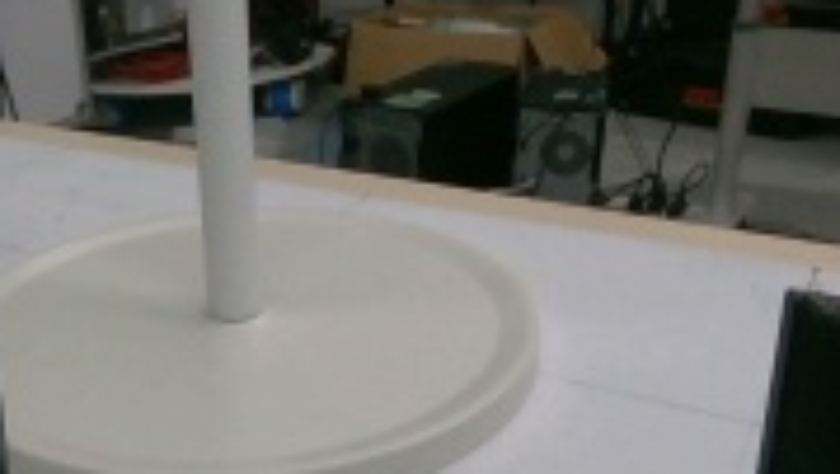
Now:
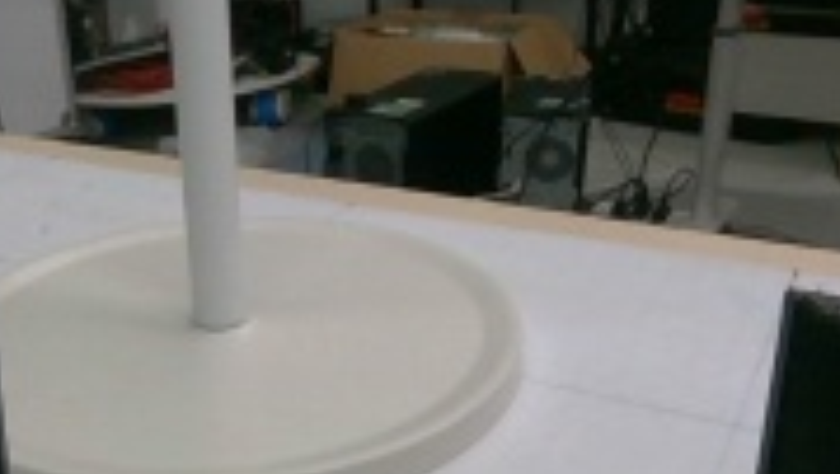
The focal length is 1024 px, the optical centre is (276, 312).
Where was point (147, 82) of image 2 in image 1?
[163, 71]
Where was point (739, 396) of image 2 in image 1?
[757, 394]
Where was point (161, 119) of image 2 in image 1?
[177, 109]
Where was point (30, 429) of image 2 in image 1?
[42, 419]
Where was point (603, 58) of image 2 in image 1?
[621, 52]
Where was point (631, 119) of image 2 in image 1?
[648, 114]
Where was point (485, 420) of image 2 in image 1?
[500, 415]
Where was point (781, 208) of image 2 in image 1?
[798, 204]
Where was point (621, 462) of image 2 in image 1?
[638, 459]
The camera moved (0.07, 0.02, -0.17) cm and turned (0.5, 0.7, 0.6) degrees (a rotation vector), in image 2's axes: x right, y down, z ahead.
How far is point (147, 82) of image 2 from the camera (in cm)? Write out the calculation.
In image 1: (163, 71)
Lens distortion: small
With the camera's turn undone = (163, 71) rotated by (-0.5, -0.7, -0.6) degrees = (148, 81)
Parallax in x = 148 − 147 = 1 px, too small to triangulate
Estimated depth ≈ 307.0 cm
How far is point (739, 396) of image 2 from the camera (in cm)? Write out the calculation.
In image 1: (757, 394)
Lens distortion: small
With the camera's turn undone = (757, 394) rotated by (-0.5, -0.7, -0.6) degrees = (743, 398)
Parallax in x = 743 − 739 = 4 px, too small to triangulate
Estimated depth ≈ 32.0 cm
